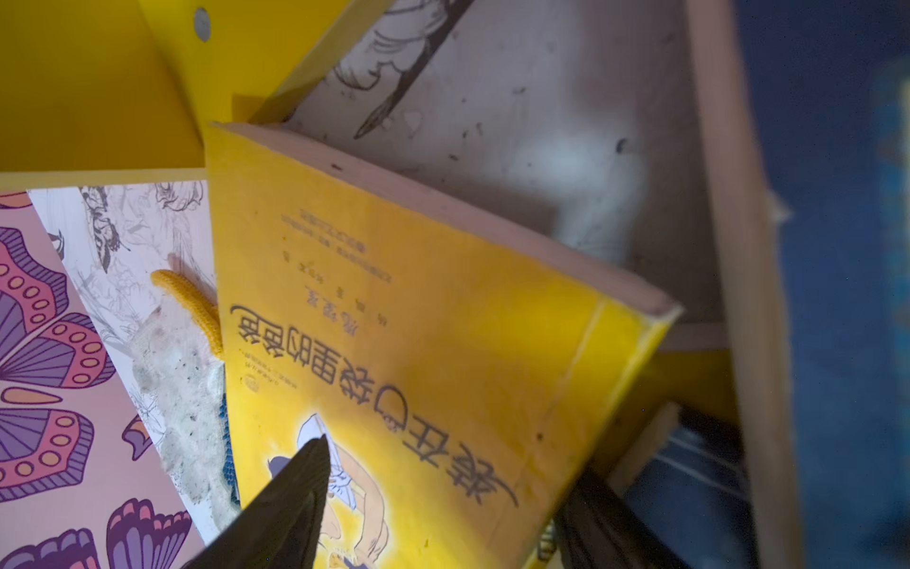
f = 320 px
Q1. To line the hand up with the yellow book, how far left or right, and how far up or down in metres? Reply in plain English.
A1. To face the yellow book head-on, the hand should translate 0.004 metres to the left and 0.042 metres up.

Q2. Compute the depth of the yellow book in camera coordinates. (in metres) Reply in plain English.
A2. The yellow book has a depth from the camera of 0.076 metres.

